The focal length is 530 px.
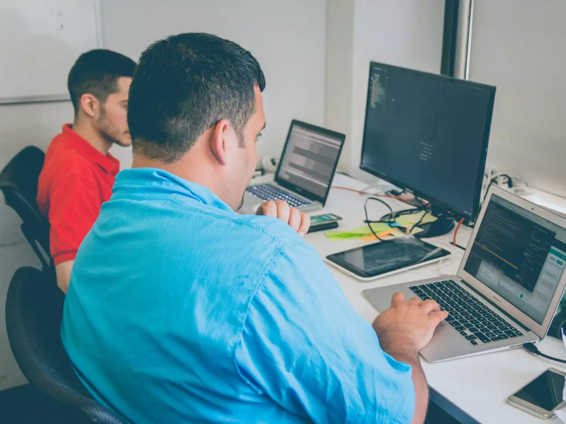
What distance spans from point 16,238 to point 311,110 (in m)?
1.43

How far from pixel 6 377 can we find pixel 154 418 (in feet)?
5.61

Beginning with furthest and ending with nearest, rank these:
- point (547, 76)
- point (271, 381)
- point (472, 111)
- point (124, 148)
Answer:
point (124, 148), point (547, 76), point (472, 111), point (271, 381)

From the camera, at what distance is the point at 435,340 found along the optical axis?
115 centimetres

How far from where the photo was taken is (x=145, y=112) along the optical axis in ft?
3.10

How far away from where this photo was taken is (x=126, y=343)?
0.77 meters

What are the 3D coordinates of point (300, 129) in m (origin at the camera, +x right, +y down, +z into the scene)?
(0.07, -0.34, 2.18)

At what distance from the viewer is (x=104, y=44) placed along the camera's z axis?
82.1 inches

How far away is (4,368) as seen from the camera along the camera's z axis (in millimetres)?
2148

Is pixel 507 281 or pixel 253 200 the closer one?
pixel 507 281

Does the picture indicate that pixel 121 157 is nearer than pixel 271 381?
No

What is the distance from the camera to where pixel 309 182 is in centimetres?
210

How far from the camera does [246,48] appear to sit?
92.1 inches

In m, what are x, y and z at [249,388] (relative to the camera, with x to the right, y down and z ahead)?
(-0.05, 0.25, 0.74)

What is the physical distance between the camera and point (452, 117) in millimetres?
1558

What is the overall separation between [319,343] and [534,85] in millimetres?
1530

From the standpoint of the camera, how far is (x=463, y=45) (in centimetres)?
225

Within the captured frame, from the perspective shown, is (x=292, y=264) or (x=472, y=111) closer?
(x=292, y=264)

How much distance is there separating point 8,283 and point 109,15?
1133 millimetres

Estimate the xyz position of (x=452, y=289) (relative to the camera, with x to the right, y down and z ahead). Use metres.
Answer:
(0.43, 0.20, 1.35)

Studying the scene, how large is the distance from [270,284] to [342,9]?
193cm

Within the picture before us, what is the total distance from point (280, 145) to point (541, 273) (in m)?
1.60

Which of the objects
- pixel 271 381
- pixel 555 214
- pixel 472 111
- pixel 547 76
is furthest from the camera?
pixel 547 76
